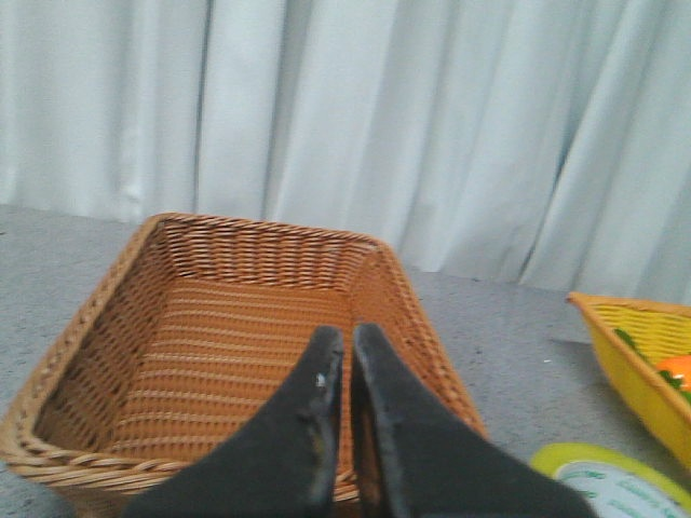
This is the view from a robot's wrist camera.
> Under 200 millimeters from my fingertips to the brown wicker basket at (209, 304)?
Nope.
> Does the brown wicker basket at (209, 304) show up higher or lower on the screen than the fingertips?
Higher.
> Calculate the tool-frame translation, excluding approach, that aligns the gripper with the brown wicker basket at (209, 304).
Left 117 millimeters; down 152 millimeters.
